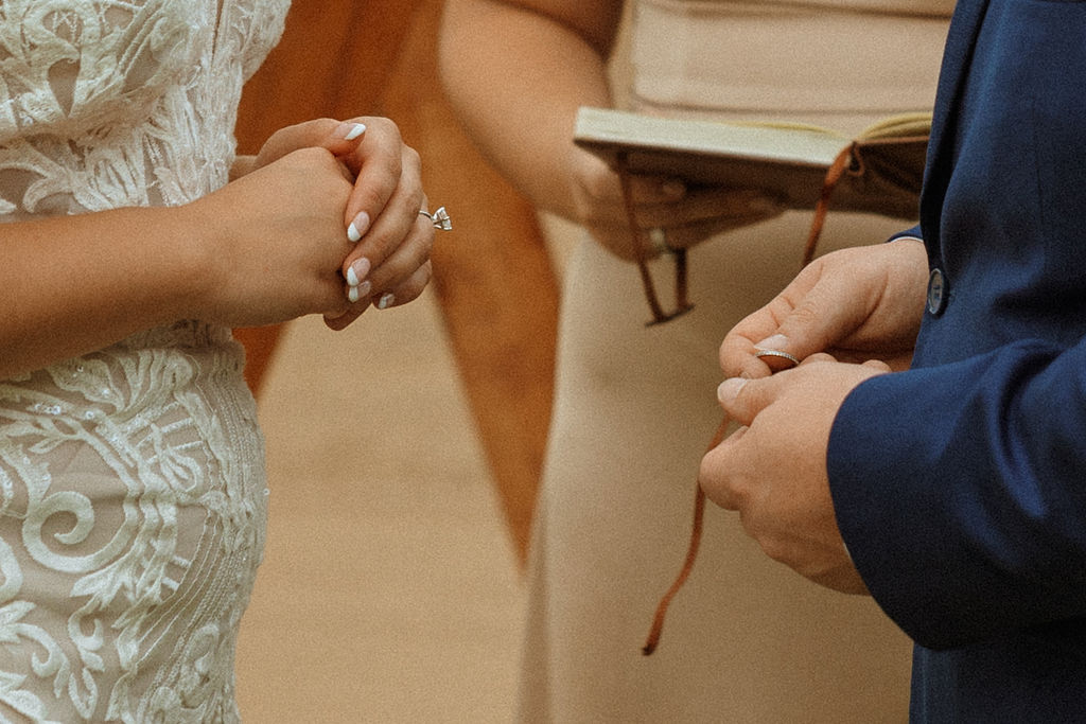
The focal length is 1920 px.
**From the camera, how far is the open book?**
1.171 meters

